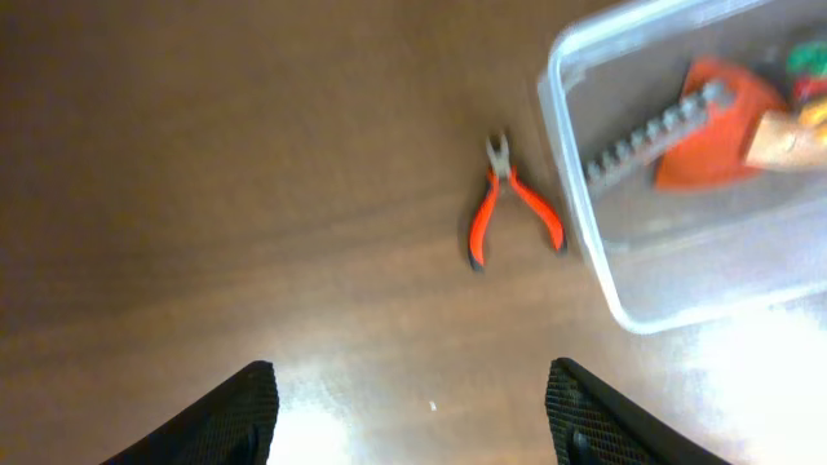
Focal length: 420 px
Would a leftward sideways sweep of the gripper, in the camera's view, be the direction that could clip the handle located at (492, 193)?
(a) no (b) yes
a
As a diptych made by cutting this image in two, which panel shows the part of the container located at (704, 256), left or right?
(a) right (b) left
a
